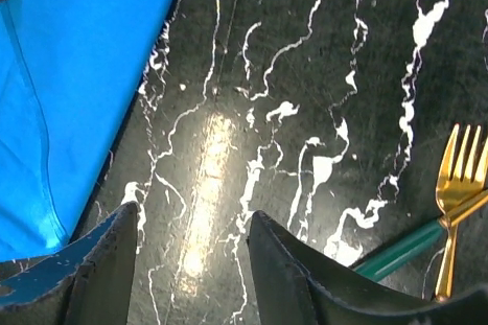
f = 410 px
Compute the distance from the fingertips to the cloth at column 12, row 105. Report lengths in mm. 311 mm.
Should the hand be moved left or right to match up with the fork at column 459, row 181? Right.
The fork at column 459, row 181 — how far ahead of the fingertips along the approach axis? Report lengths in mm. 69 mm.
